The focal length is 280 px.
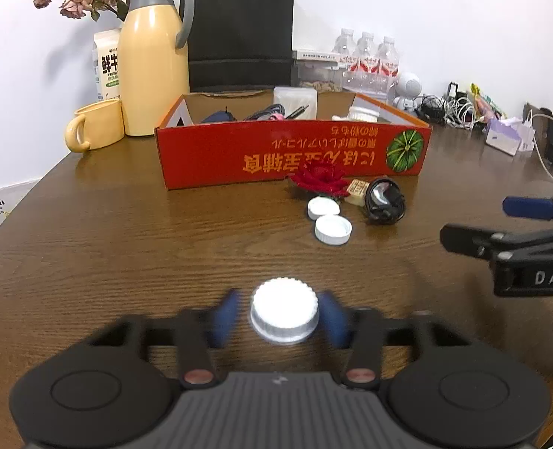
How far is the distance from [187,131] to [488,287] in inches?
12.12

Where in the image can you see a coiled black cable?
[385, 202]

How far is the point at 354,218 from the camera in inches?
9.80

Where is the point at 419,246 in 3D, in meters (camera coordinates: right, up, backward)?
(0.125, -0.019, -0.219)

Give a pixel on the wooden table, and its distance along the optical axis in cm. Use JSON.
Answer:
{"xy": [134, 247], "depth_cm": 20.9}

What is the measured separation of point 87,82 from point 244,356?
2.654 feet

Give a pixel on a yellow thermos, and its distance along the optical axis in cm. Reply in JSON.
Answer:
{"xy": [153, 65], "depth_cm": 38.5}

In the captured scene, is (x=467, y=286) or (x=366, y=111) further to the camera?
(x=366, y=111)

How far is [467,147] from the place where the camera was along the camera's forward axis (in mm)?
503

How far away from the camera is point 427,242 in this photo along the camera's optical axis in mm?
223

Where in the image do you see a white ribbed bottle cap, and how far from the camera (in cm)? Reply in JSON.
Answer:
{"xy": [284, 310], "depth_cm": 14.1}

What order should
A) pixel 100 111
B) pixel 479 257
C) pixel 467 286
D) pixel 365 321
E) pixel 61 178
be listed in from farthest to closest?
pixel 100 111
pixel 61 178
pixel 467 286
pixel 479 257
pixel 365 321

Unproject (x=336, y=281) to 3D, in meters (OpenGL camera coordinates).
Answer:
(0.041, -0.040, -0.186)

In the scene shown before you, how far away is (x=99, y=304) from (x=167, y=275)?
0.056 meters

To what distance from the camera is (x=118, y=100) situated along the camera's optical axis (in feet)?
1.374

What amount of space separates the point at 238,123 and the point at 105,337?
22.5cm

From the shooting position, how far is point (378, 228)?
9.40 inches

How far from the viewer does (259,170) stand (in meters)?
0.291

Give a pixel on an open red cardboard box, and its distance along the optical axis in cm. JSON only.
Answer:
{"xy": [294, 158], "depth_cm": 29.0}

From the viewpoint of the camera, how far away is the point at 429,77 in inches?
27.28

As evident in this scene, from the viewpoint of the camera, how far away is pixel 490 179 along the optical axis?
1.193 ft

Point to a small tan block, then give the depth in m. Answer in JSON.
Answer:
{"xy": [359, 191], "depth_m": 0.267}

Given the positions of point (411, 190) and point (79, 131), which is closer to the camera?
point (411, 190)
